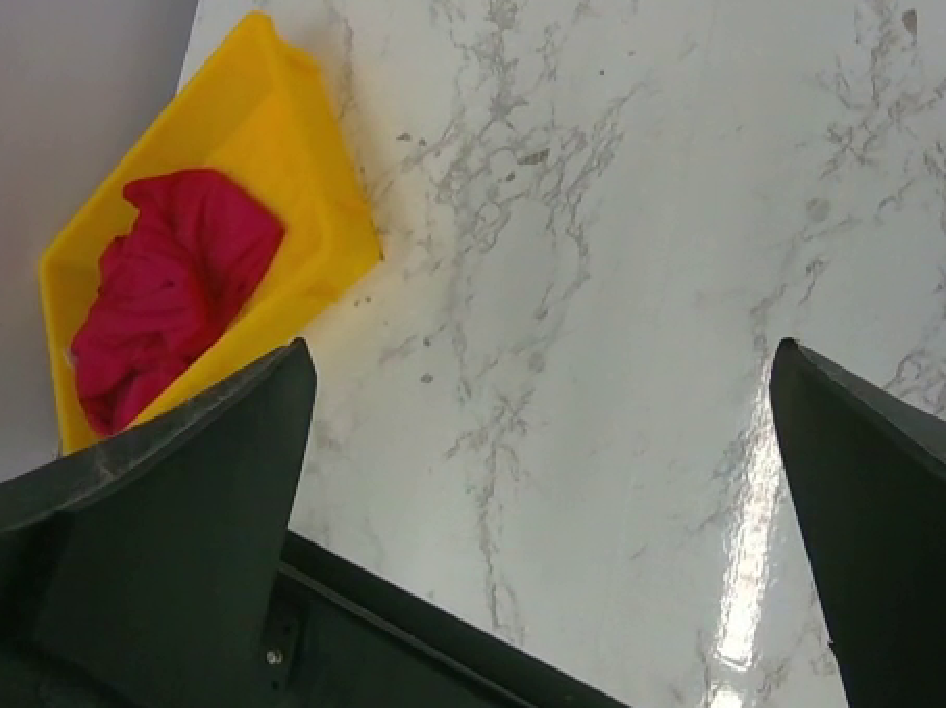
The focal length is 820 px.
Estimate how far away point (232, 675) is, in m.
0.111
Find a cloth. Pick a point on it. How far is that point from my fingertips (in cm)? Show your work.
Where the fingertips would meet: at (539, 363), depth: about 14.9 cm
Cloth: at (194, 257), depth: about 69.9 cm
Ahead = object depth - fingertip depth = 69.9 - 14.9 = 55.0 cm
Right of the fingertips: about -30.4 cm
Down from the fingertips: about -1.4 cm
Total distance = sqrt(ahead^2 + right^2 + down^2) = sqrt(55.0^2 + (-30.4)^2 + (-1.4)^2) = 62.9 cm
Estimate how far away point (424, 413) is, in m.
0.559
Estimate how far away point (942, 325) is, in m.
0.383
